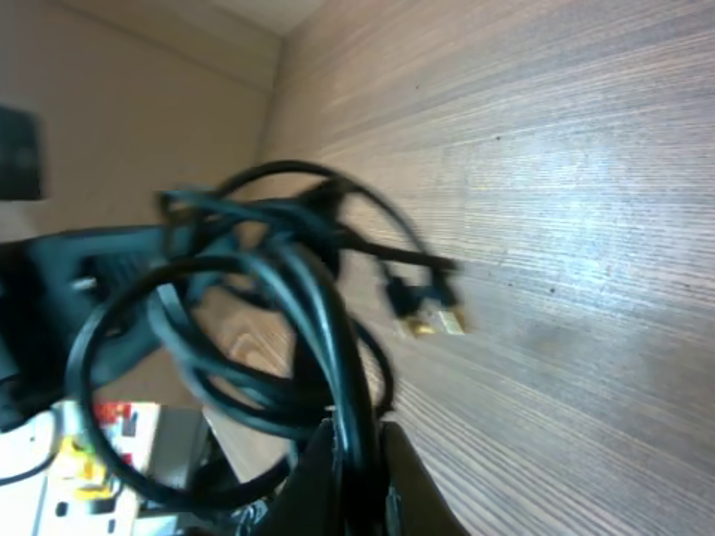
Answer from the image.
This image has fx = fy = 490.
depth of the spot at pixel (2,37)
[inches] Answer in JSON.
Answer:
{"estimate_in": 31.3}
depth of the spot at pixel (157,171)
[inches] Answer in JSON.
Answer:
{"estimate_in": 36.1}
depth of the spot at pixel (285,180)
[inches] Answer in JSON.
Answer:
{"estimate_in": 32.5}
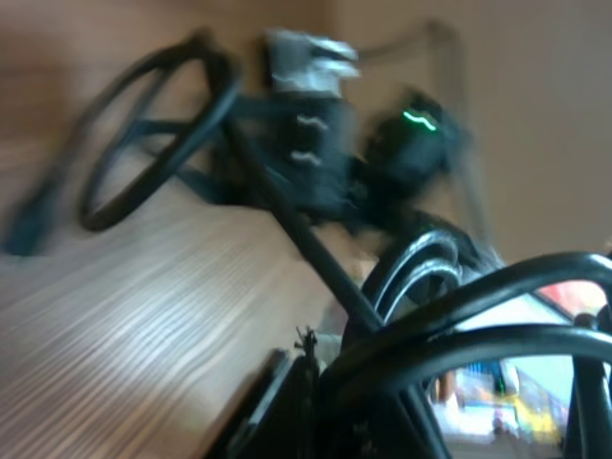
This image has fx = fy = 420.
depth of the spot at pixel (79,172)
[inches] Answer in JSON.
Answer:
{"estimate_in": 12.3}
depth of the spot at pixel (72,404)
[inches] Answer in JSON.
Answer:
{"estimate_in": 12.4}
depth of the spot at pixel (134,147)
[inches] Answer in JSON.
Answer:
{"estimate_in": 14.0}
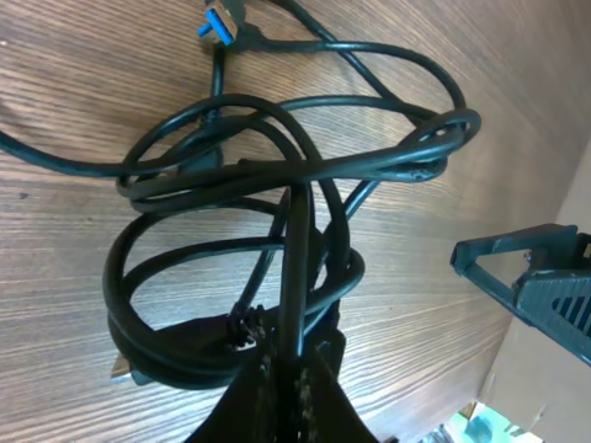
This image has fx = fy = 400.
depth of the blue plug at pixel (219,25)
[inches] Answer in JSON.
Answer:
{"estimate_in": 7.2}
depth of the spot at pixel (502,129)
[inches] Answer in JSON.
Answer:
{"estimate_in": 18.3}
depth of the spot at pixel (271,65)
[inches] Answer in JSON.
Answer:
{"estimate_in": 8.7}
